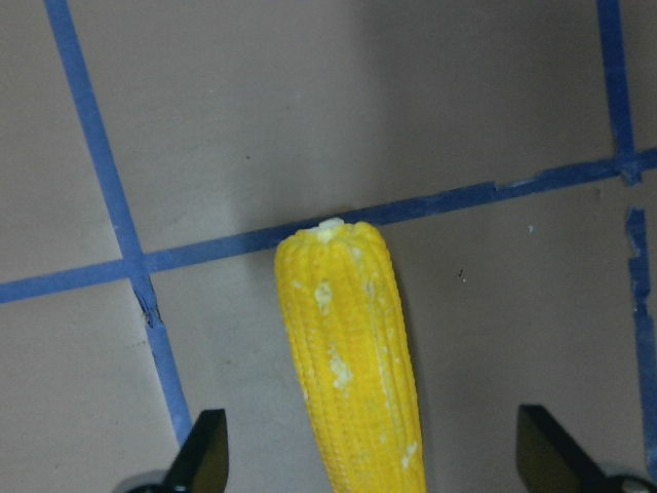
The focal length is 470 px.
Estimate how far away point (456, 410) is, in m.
0.245
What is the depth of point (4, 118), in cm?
21.3
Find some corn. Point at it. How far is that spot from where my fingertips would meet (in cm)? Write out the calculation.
Where the fingertips would meet: at (368, 418), depth ~ 16.0 cm
Corn: at (339, 295), depth ~ 18.3 cm
Ahead = object depth - fingertip depth = 18.3 - 16.0 = 2.3 cm
Right of the fingertips ~ -0.9 cm
Down from the fingertips ~ -3.9 cm
Total distance = sqrt(ahead**2 + right**2 + down**2) = sqrt(2.3**2 + (-0.9)**2 + (-3.9)**2) = 4.6 cm
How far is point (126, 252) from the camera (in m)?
0.227
